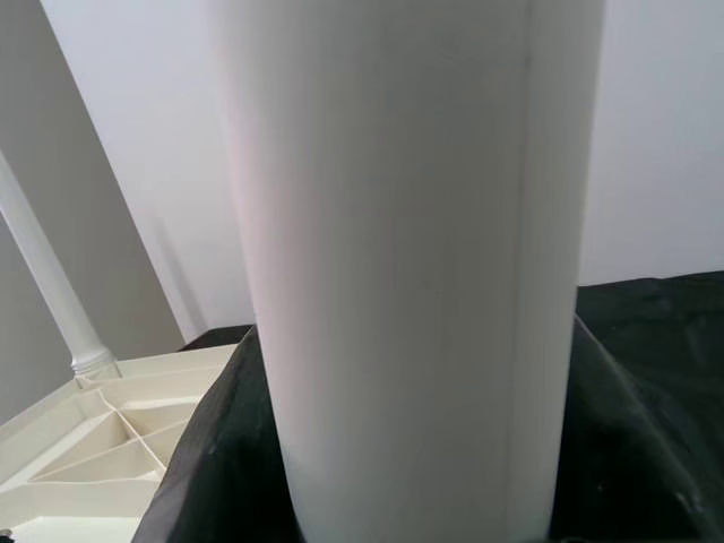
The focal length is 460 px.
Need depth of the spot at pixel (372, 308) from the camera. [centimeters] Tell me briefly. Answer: Around 5.7 centimeters.
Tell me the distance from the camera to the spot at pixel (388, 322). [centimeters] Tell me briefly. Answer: 5.7 centimeters from the camera.
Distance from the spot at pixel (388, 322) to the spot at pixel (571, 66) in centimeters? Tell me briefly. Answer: Around 3.6 centimeters, point to point.
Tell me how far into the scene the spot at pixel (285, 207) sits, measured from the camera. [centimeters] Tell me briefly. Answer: Roughly 5.6 centimeters.
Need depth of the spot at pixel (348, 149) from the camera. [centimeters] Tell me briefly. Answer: That's 5.1 centimeters.
